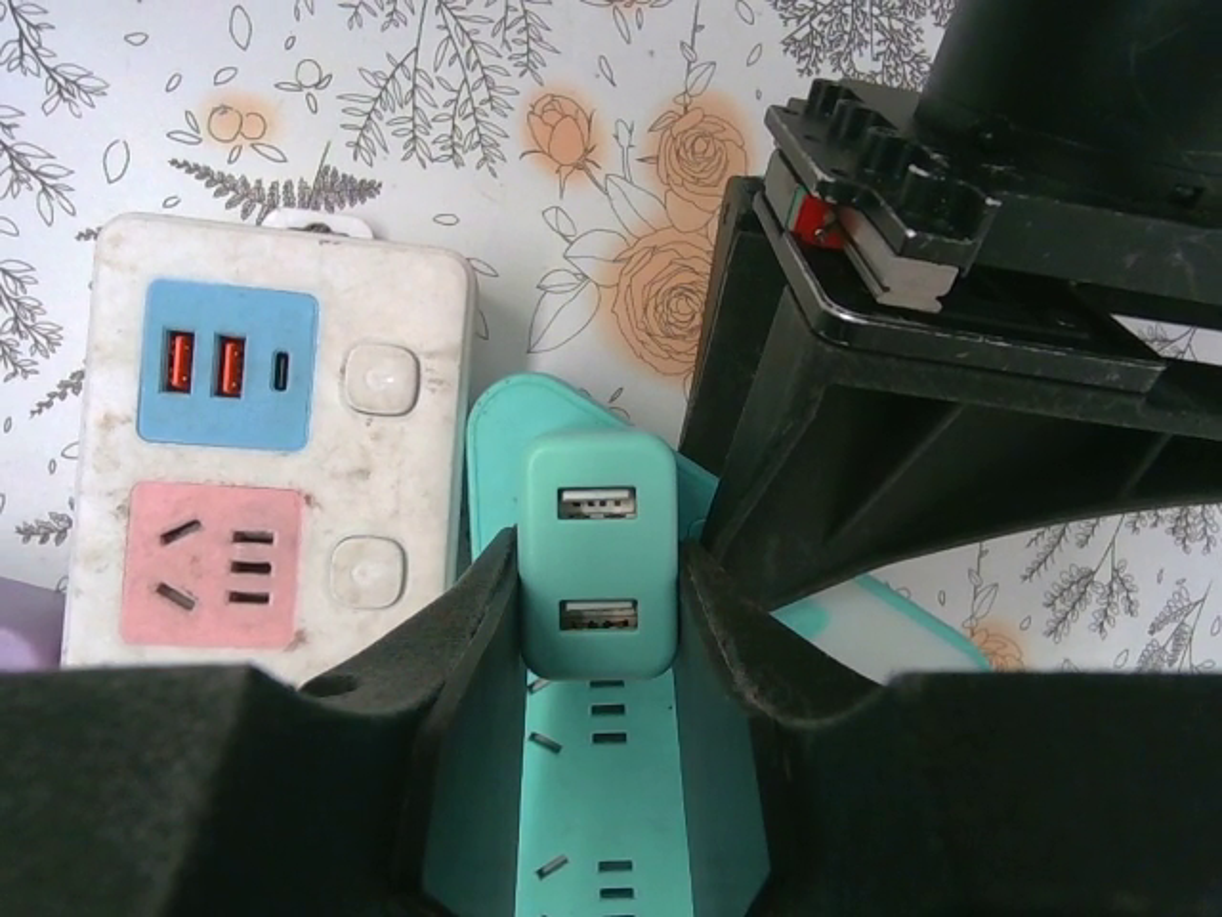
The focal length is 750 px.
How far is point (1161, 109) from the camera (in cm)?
10.2
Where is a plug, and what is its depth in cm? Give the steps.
Location: (598, 545)
Edge pixels: (598, 430), (598, 679)
Apparent span = 679 - 430 = 249 px
Actual span ≈ 4.0 cm
Distance = focal length · actual span / apparent span = 750 · 4.0 / 249 = 12.0 cm
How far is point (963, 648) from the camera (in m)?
0.174
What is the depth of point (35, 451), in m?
0.177
